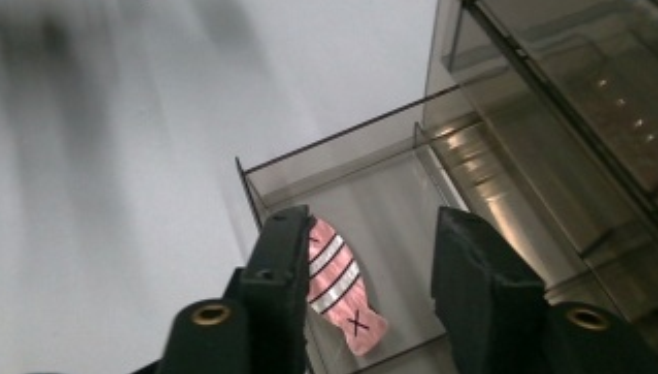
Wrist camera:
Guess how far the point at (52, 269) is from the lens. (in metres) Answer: 0.177 m.
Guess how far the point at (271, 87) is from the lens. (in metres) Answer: 0.214 m.
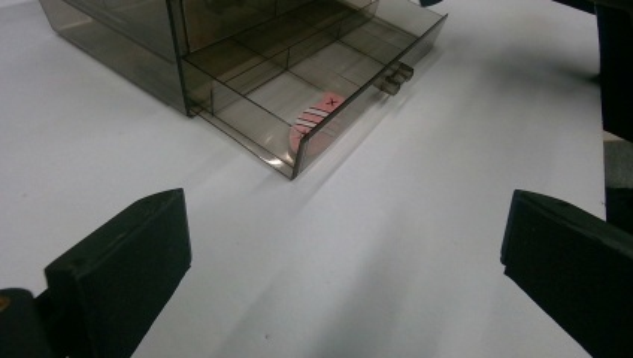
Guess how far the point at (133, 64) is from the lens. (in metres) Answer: 0.197 m.
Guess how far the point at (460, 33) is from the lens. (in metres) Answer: 0.344 m.
